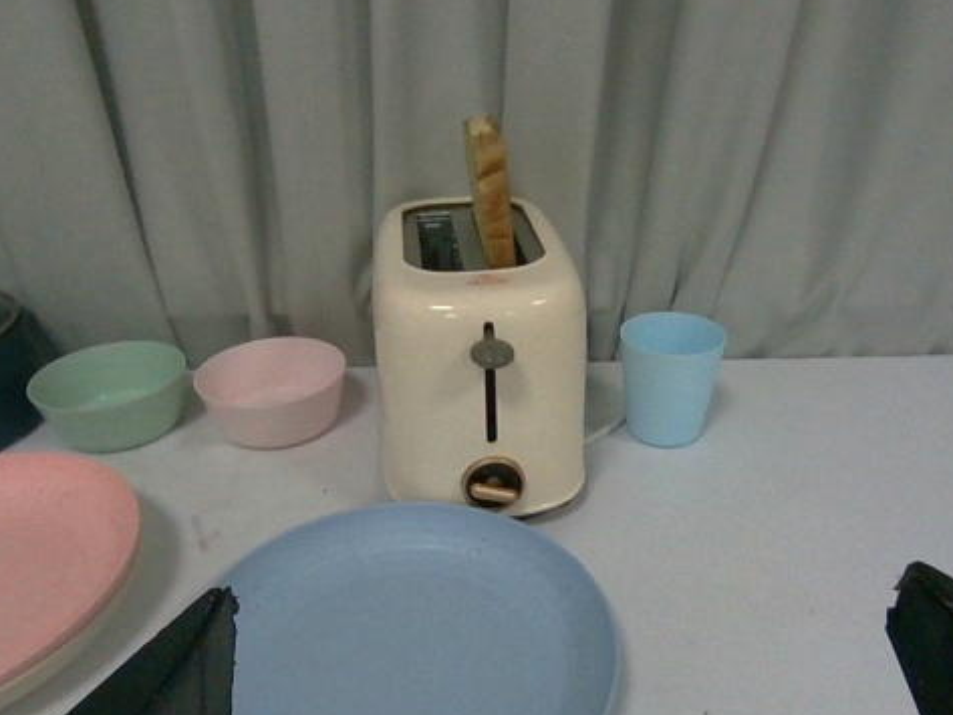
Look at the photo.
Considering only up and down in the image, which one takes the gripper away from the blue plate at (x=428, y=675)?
up

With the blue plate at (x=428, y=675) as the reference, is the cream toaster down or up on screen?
up

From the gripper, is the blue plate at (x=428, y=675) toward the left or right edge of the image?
left

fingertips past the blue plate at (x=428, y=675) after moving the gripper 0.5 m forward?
yes

